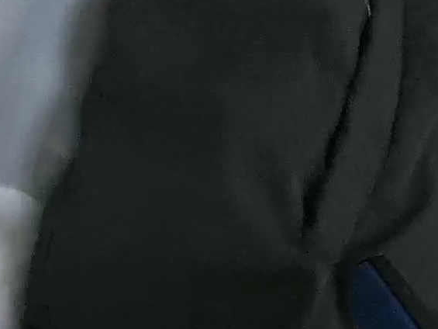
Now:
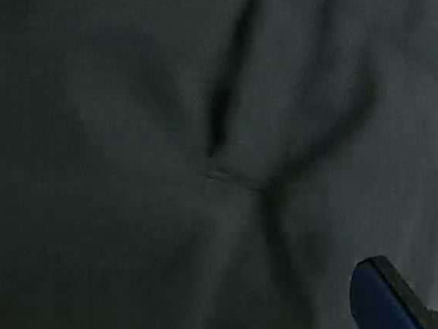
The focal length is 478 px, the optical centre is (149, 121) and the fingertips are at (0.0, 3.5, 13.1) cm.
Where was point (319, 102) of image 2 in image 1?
[384, 203]
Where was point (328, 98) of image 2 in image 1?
[391, 201]
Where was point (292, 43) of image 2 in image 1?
[370, 158]
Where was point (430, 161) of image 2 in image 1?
out of view
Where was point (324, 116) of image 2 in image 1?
[387, 213]
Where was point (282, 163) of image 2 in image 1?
[353, 247]
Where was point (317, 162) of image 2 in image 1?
[379, 247]
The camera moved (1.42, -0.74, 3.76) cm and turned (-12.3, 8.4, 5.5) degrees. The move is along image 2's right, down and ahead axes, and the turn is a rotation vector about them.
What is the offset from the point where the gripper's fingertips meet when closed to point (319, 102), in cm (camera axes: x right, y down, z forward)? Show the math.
In image 1: (384, 203)
Lens distortion: too large to triangulate
Depth by eye ≈ 12.8 cm
Right of the camera ≈ 4.8 cm
Down from the camera ≈ -0.5 cm
Offset = (right, down, depth) − fingertips = (4.8, -0.5, 12.8) − (0.0, 3.5, 13.1) = (4.8, -4.0, -0.3) cm
Would the fingertips close on that exact spot? no
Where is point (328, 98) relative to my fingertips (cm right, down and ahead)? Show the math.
In image 1: (391, 201)
Lens distortion: too large to triangulate
Depth by eye ≈ 12.9 cm
Right of the camera ≈ 5.1 cm
Down from the camera ≈ -0.6 cm
Offset = (right, down, depth) − fingertips = (5.1, -0.6, 12.9) − (0.0, 3.5, 13.1) = (5.1, -4.1, -0.2) cm
Would the fingertips close on that exact spot? no
